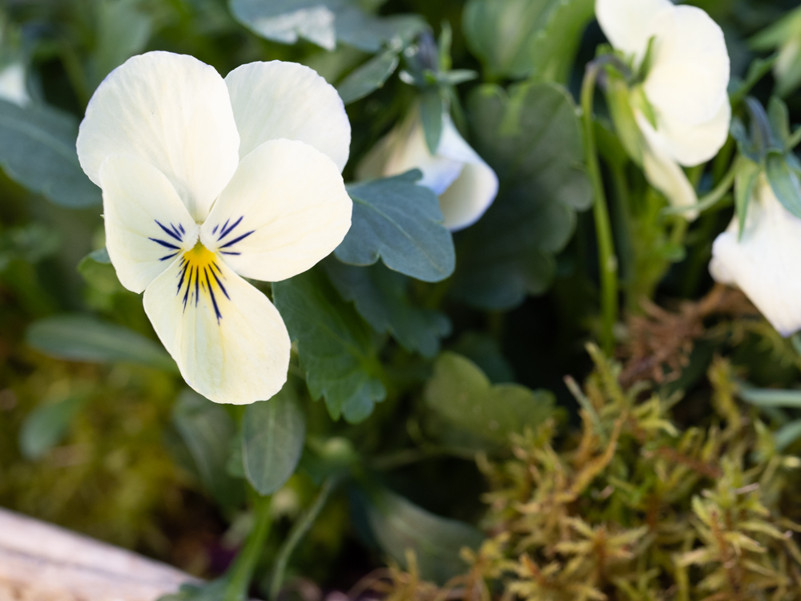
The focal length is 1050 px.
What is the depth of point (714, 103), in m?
0.123
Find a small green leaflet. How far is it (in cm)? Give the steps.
Pixel: (332, 346)
Opposite edges: (296, 276), (367, 417)
Span in the image = sqrt((367 - 296)^2 + (417 - 276)^2) = 158 px
Real span ≈ 1.9 cm
Distance = focal length * real span / span in the image = 1050 * 1.9 / 158 = 12.6 cm
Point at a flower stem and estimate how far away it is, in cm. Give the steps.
Pixel: (601, 215)
Opposite edges: (589, 66), (610, 352)
Span in the image = sqrt((610 - 589)^2 + (352 - 66)^2) = 287 px
Real span ≈ 4.0 cm
Distance = focal length * real span / span in the image = 1050 * 4.0 / 287 = 14.6 cm
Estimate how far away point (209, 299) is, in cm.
11.0
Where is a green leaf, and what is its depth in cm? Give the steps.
Pixel: (523, 195)
Opposite edges: (502, 308), (542, 83)
Span in the image = sqrt((542 - 502)^2 + (308 - 83)^2) = 229 px
Real span ≈ 3.2 cm
Distance = focal length * real span / span in the image = 1050 * 3.2 / 229 = 14.7 cm
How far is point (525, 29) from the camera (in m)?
0.153
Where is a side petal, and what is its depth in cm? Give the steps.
Pixel: (164, 124)
Opposite edges: (97, 89), (236, 164)
Span in the image = sqrt((236 - 97)^2 + (164 - 89)^2) = 158 px
Real span ≈ 1.6 cm
Distance = focal length * real span / span in the image = 1050 * 1.6 / 158 = 10.6 cm
